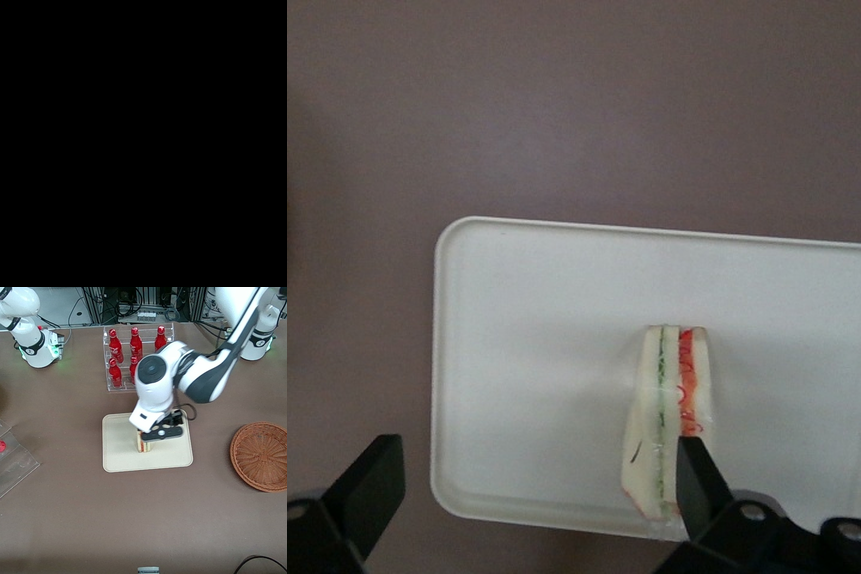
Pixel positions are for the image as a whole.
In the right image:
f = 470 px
larger camera distance the tray at (528, 358) or the surface at (729, 553) - the tray at (528, 358)
larger camera distance the surface at (640, 268) or the surface at (287, 538) - the surface at (640, 268)
viewer distance to the surface at (438, 312) - 39.4 centimetres
the surface at (513, 194) camera distance - 37.9 centimetres
sensor-to-surface at (669, 528) distance - 40.0 centimetres
the surface at (794, 118) depth (from camera) - 35.2 centimetres
range the surface at (640, 268) to the surface at (287, 538) - 30.9 centimetres
